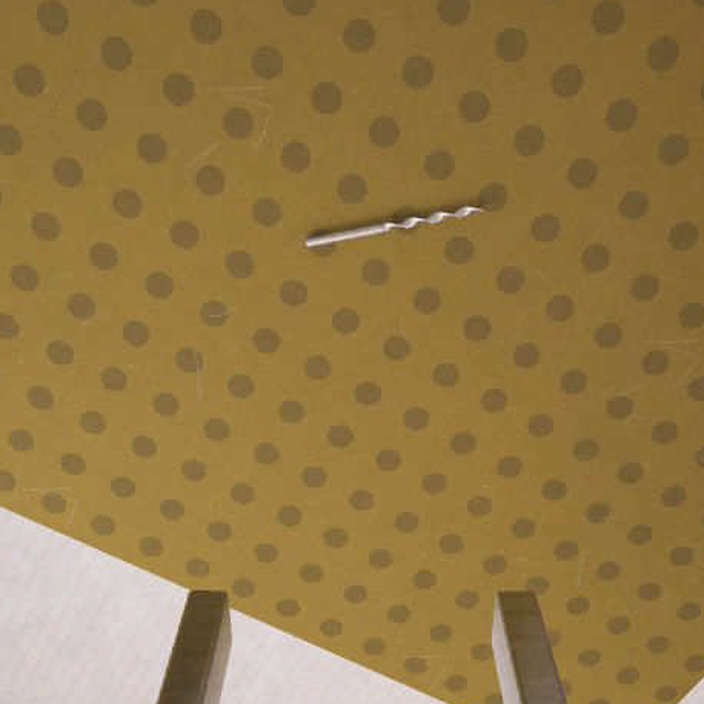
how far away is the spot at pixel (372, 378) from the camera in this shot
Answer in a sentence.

It's 12.6 inches away.

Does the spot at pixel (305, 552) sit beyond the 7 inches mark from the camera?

yes

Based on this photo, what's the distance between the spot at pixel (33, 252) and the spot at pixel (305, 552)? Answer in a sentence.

It comes to 6.7 inches.

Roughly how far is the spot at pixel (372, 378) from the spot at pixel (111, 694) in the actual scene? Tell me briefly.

54.5 inches or so.

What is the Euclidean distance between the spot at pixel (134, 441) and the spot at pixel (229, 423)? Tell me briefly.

1.7 inches or so.

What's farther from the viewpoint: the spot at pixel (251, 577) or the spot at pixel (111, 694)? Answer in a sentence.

The farther one is the spot at pixel (111, 694).

